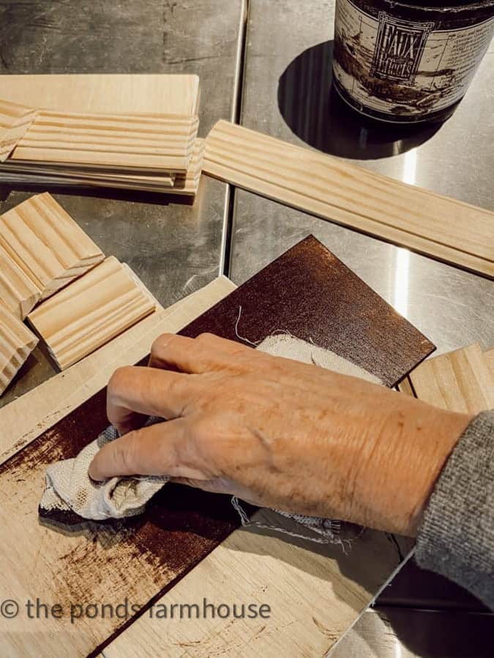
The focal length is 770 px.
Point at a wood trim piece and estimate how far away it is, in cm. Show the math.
Location: (110, 142)
Endpoints: (19, 140), (193, 142)
Span in pixels = sqrt((193 - 19)^2 + (142 - 140)^2) = 174 px
Real span: about 10.8 cm
Depth = focal length * real span / span in pixels = 770 * 10.8 / 174 = 47.8 cm
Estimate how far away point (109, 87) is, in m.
0.522
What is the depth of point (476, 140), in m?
0.520
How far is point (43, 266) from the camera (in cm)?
44.8
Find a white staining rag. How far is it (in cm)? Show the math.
Location: (142, 488)
Endpoints: (42, 515), (370, 374)
Span in pixels = sqrt((370 - 42)^2 + (515 - 374)^2) = 357 px
Real span: about 17.6 cm
Depth = focal length * real span / span in pixels = 770 * 17.6 / 357 = 38.0 cm
